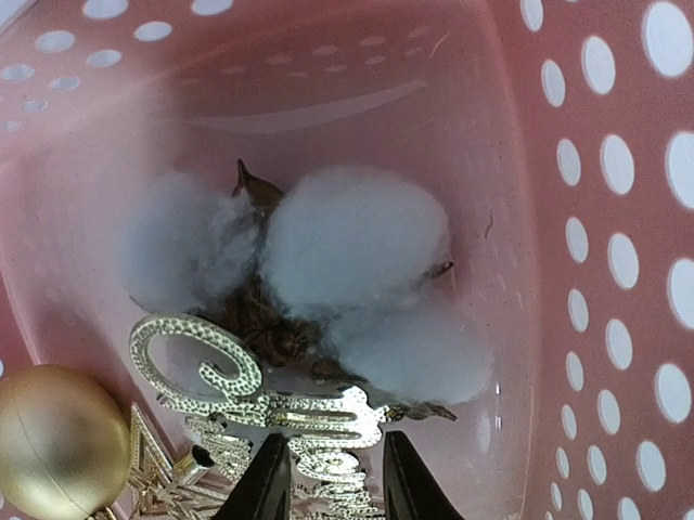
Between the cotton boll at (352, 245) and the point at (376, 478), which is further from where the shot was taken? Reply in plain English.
The point at (376, 478) is the more distant one.
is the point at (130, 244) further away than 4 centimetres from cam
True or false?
True
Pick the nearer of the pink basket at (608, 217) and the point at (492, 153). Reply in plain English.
The pink basket at (608, 217) is closest.
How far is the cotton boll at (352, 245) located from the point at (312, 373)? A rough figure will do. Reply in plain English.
3 centimetres
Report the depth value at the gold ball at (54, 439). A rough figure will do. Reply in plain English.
Close to 8 centimetres.
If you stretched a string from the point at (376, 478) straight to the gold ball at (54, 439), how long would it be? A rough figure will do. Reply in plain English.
Around 10 centimetres.
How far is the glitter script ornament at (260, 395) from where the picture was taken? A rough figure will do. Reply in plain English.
It's about 9 centimetres away.
